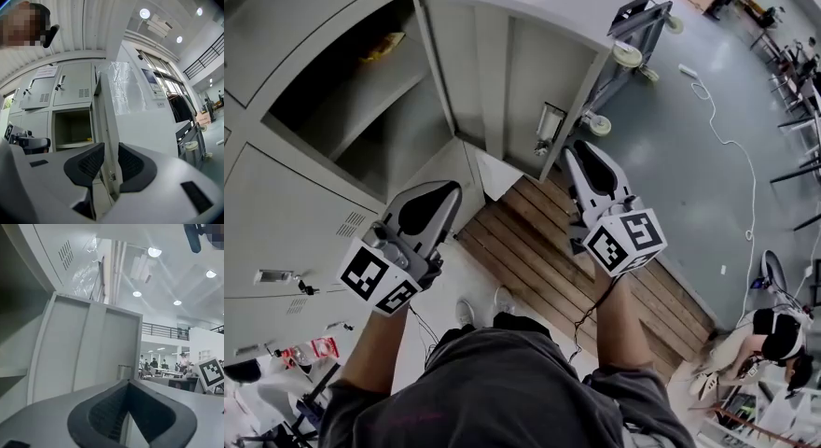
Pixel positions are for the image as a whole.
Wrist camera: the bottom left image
Q1. For this photo, is the door seen at (87, 350) or the spot at pixel (160, 243) closer to the camera?
A1. the door seen at (87, 350)

Q2. For this photo, is the spot at pixel (177, 398) or the spot at pixel (59, 238) closer to the camera?
A2. the spot at pixel (177, 398)

Q3. For this photo, is the spot at pixel (156, 334) or the spot at pixel (83, 394) closer to the camera?
A3. the spot at pixel (83, 394)

Q4. For this photo, is the spot at pixel (112, 273) or the spot at pixel (32, 320) closer to the camera?
A4. the spot at pixel (32, 320)

Q5. How far is the spot at pixel (59, 238) away from the door seen at (87, 350) in cm?
A5. 29.1 cm

Q6. Using depth, how far is the spot at pixel (83, 394) from the spot at pixel (32, 320) in cm?
A6. 30.8 cm

Q7. Estimate, in the real 3D scene, the distance from the spot at pixel (160, 243) to the spot at pixel (177, 398). [cm]
A7. 162.3 cm

